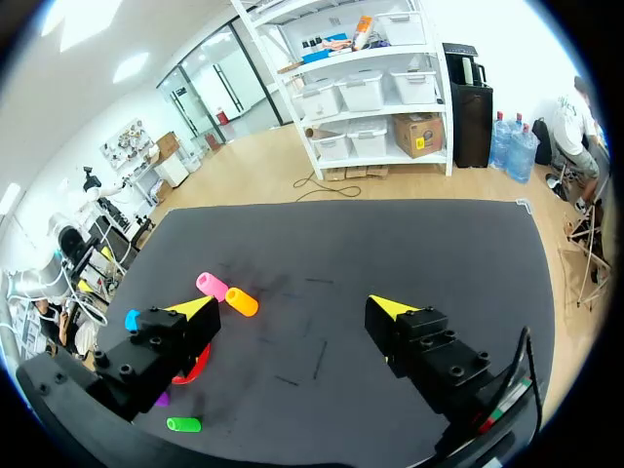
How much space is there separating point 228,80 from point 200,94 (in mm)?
932

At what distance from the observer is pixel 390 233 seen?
1.053ft

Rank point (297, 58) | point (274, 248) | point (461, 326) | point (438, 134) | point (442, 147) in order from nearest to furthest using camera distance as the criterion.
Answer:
point (461, 326), point (274, 248), point (438, 134), point (442, 147), point (297, 58)

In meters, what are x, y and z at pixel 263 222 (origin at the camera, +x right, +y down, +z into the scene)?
(-0.082, -0.012, 0.465)

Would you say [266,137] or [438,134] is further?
[266,137]

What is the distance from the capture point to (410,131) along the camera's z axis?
43.48 inches

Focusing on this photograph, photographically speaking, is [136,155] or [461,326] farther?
[136,155]

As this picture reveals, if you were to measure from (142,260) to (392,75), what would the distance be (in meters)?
1.565

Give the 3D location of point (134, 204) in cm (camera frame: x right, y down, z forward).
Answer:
(-322.9, -46.1, 305.0)

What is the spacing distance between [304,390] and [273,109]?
12.368ft

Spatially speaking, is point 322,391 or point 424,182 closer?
point 322,391

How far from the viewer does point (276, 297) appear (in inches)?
12.70

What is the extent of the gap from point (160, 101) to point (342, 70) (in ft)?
14.172

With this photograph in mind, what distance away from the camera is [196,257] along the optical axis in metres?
0.479

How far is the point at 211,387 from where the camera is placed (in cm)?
23.7

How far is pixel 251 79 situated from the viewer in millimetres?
2968

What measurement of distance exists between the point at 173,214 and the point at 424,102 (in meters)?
1.510

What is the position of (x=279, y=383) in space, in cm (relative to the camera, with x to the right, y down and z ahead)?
(-2.8, 21.4, 22.2)

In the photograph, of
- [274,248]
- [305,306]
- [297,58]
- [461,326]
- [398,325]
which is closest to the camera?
[398,325]

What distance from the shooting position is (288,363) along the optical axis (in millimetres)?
241

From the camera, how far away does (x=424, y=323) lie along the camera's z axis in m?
0.068

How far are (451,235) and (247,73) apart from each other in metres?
4.033

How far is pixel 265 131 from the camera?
3494mm
